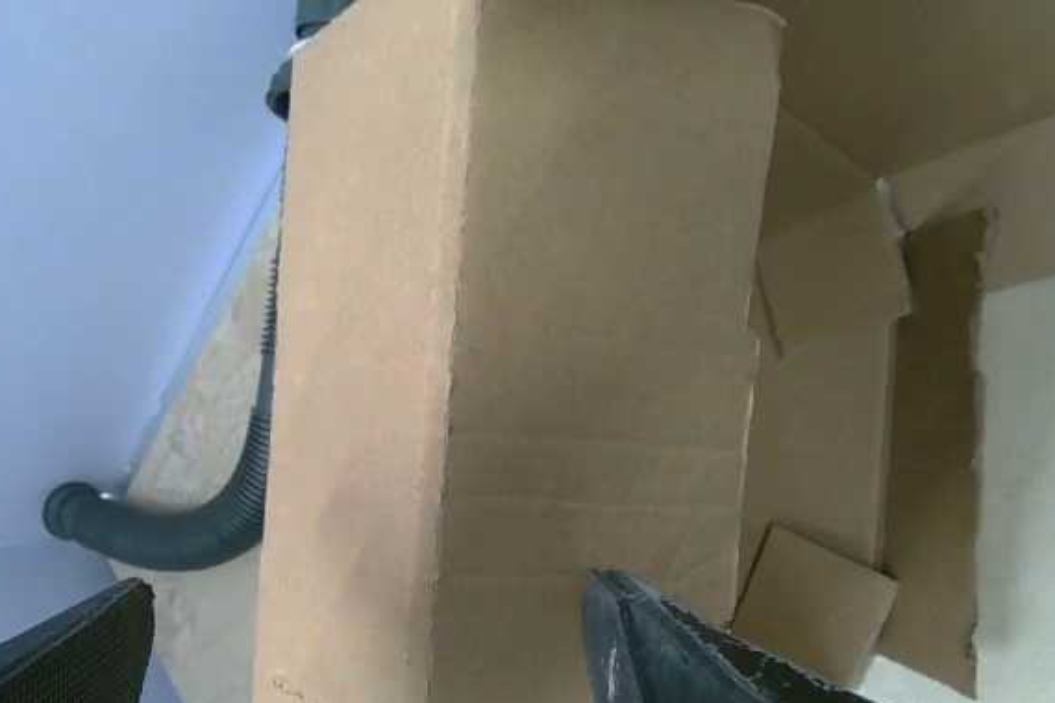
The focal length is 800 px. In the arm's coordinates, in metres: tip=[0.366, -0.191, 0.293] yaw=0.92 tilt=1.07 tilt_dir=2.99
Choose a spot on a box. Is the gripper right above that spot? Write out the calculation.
Box: pixel (602, 296)
Going straight down, the gripper lands at: (378, 581)
Gap right in the picture ≈ 0.036 m
Gap up in the picture ≈ 0.052 m
Picture right, in the arm's axes = (cos(yaw), sin(yaw)) = (cos(0.92), sin(0.92)) = (0.606, 0.796)
Picture up, in the arm's axes = (-sin(yaw), cos(yaw)) = (-0.796, 0.606)
Move = gap right × picture right + gap up × picture up = 0.036 × (0.606, 0.796) + 0.052 × (-0.796, 0.606) = (-0.020, 0.060) m
Goal = tip + move = (0.366, -0.191) + (-0.020, 0.060) = (0.346, -0.131) m
Distance to move = √((-0.020)² + 0.060²) = 0.063 m
Lined up (within 0.02 m)? 0.063 ≥ 0.02, so no
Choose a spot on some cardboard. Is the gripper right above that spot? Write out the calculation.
Cardboard: pixel (815, 605)
Going straight down, the gripper lands at: (378, 581)
Gap right in the picture ≈ 0.010 m
Gap up in the picture ≈ -0.035 m
Picture right, in the arm's axes = (cos(yaw), sin(yaw)) = (cos(0.92), sin(0.92)) = (0.606, 0.796)
Picture up, in the arm's axes = (-sin(yaw), cos(yaw)) = (-0.796, 0.606)
Move = gap right × picture right + gap up × picture up = 0.010 × (0.606, 0.796) + (-0.035) × (-0.796, 0.606) = (0.034, -0.013) m
Goal = tip + move = (0.366, -0.191) + (0.034, -0.013) = (0.400, -0.204) m
Distance to move = √(0.034² + (-0.013)²) = 0.036 m
Lined up (within 0.02 m)? 0.036 ≥ 0.02, so no
